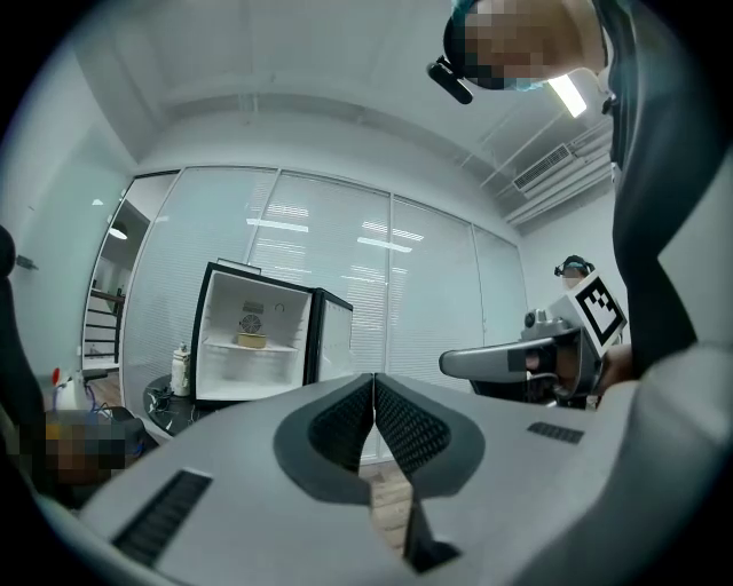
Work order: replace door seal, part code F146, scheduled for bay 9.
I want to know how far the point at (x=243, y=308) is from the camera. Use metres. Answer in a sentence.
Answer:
As far as I can tell, the point at (x=243, y=308) is 0.670 m from the camera.
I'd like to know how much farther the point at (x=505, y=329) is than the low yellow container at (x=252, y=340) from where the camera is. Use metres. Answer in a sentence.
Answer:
With the low yellow container at (x=252, y=340) set to zero depth, the point at (x=505, y=329) sits at 1.240 m.
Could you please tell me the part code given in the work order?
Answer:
F146
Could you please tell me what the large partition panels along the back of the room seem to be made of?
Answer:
Glass, with metal framing
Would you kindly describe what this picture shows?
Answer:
A fisheye view over a grey gripper with dark textured fingers shows a bright room with a small open fridge on a dark table, glass partitions behind it, and people wearing head-mounted gear nearby.
